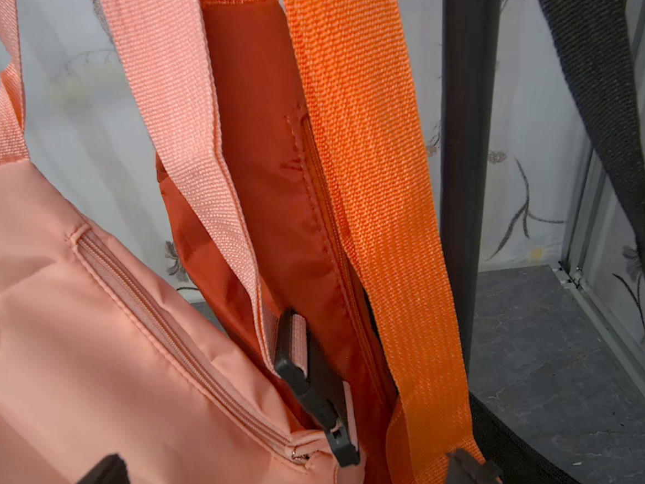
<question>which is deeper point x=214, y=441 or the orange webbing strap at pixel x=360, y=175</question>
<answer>point x=214, y=441</answer>
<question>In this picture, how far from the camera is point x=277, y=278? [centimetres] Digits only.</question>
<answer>16.7</answer>
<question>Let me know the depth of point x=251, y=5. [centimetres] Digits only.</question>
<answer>12.9</answer>
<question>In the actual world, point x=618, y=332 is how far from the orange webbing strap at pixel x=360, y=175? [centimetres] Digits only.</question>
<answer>58.5</answer>
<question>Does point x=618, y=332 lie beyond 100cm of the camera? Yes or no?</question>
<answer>no</answer>
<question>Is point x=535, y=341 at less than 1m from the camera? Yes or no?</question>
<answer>yes</answer>
